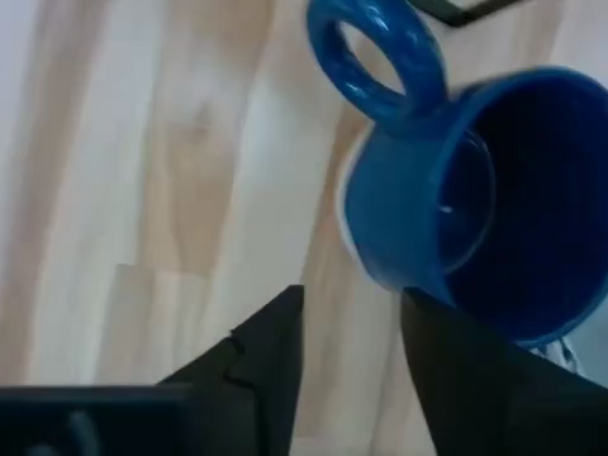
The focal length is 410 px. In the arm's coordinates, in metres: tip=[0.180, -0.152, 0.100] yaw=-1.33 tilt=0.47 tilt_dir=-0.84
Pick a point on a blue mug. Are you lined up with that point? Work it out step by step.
Blue mug: pixel (492, 202)
Spot straight below the gripper: (251, 243)
Offset right in the picture ~ 0.127 m
Offset up in the picture ~ 0.020 m
Picture right, in the arm's axes = (cos(yaw), sin(yaw)) = (cos(-1.33), sin(-1.33)) = (0.238, -0.971)
Picture up, in the arm's axes = (-sin(yaw), cos(yaw)) = (0.971, 0.238)
Move = offset right * picture right + offset up * picture up = 0.127 * (0.238, -0.971) + 0.020 * (0.971, 0.238) = (0.050, -0.119) m
Goal = tip + move = (0.180, -0.152) + (0.050, -0.119) = (0.230, -0.271) m
Distance to move = sqrt(0.050**2 + (-0.119)**2) = 0.129 m
Lined up (within 0.02 m)? 0.129 >= 0.02, so no
